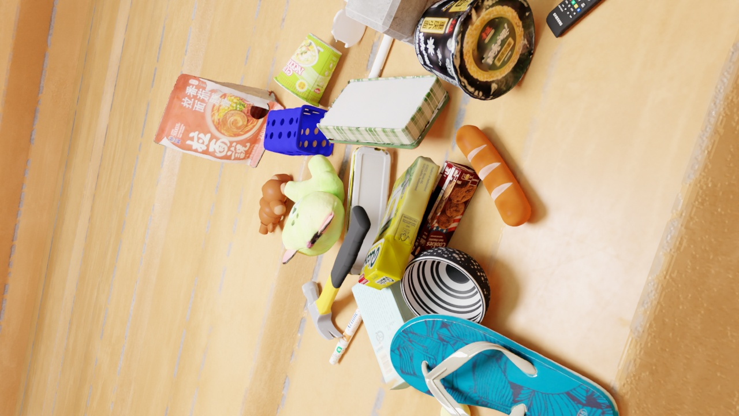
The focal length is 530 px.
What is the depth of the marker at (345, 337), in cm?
89.4
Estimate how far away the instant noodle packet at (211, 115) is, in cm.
109.0
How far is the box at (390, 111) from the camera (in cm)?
83.5
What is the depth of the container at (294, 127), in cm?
99.7
